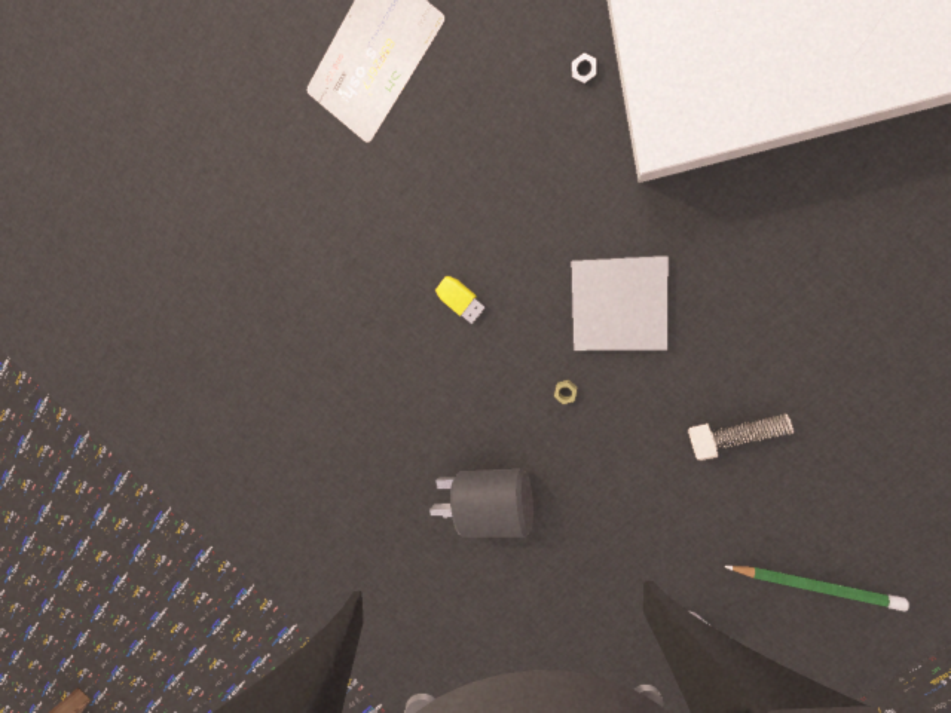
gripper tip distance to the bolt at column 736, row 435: 22.7 centimeters
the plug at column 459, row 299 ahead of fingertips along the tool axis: 21.9 centimeters
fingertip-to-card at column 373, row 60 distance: 31.9 centimeters
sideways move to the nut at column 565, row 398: 5.7 centimeters right
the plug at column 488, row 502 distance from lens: 34.6 centimeters
